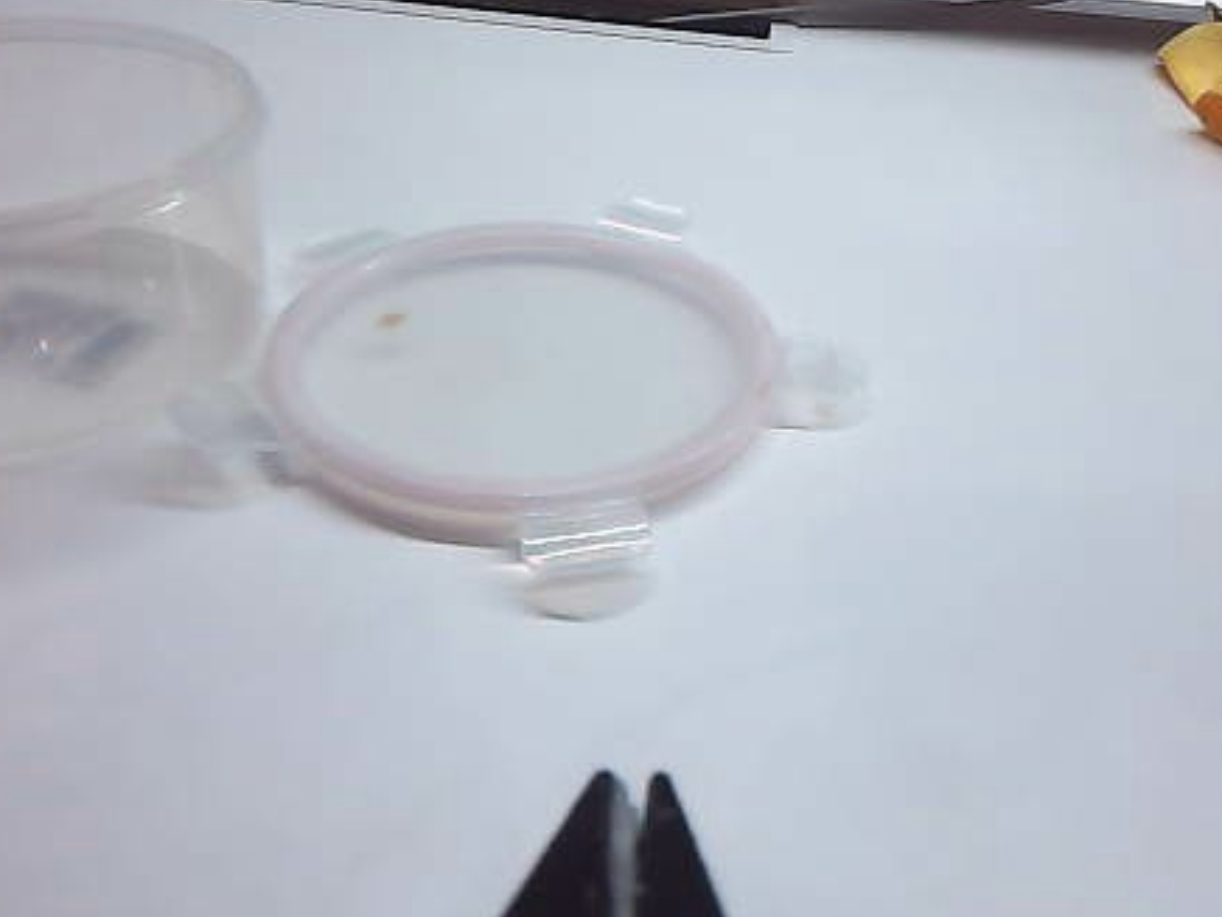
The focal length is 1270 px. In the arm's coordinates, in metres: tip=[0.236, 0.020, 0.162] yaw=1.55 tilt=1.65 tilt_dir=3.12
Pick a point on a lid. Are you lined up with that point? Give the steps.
Lid: pixel (475, 377)
Going straight down, the gripper lands: below the image
Offset right in the image ≈ -0.076 m
Offset up in the image ≈ 0.266 m
Image right, in the arm's axes = (cos(yaw), sin(yaw)) = (cos(1.55), sin(1.55)) = (0.021, 1.000)
Image up, in the arm's axes = (-sin(yaw), cos(yaw)) = (-1.000, 0.021)
Move = offset right × image right + offset up × image up = -0.076 × (0.021, 1.000) + 0.266 × (-1.000, 0.021) = (-0.268, -0.070) m
New position = tip + move = (0.236, 0.020) + (-0.268, -0.070) = (-0.032, -0.050) m
Length of the move = √((-0.268)² + (-0.070)²) = 0.277 m
Lined up (within 0.02 m)? 0.277 ≥ 0.02, so no
